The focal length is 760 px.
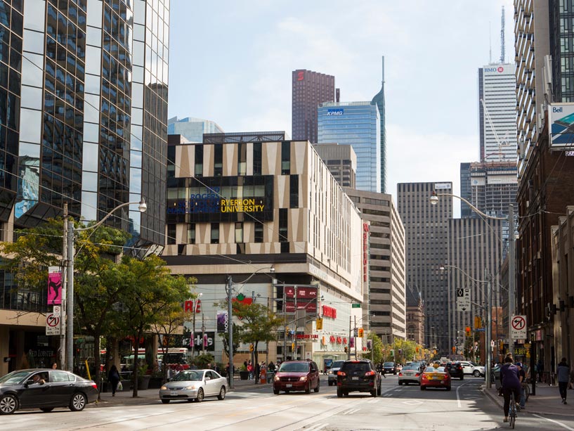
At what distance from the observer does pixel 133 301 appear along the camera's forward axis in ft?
127

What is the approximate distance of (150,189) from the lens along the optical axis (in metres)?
63.1

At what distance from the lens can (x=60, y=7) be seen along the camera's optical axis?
51569 millimetres

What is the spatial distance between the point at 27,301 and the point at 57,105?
13.0 meters

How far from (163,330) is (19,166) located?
37.2m

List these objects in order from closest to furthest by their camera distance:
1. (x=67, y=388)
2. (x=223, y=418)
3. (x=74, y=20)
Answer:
(x=223, y=418)
(x=67, y=388)
(x=74, y=20)

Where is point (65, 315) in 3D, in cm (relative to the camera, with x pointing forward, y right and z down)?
(3482, -1010, 455)

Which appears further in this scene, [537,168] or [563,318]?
[537,168]

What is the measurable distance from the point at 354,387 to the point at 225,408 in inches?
367

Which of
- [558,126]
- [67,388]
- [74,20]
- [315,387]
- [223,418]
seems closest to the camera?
[223,418]

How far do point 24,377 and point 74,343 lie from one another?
31945mm

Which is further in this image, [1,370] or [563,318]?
[563,318]

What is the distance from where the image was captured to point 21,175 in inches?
1811

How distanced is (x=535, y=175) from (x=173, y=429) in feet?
209

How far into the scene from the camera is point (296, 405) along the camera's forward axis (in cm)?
2911

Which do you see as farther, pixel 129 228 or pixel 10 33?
pixel 129 228

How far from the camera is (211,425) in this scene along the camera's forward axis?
19891mm

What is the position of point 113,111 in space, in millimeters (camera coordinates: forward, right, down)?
(57662, -13120, -7860)

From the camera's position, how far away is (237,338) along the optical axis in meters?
77.3

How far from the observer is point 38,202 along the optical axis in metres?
47.5

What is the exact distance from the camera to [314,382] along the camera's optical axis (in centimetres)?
4025

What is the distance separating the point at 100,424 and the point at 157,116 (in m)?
47.5

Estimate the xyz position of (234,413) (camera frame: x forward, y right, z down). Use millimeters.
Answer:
(24516, -1694, 6369)
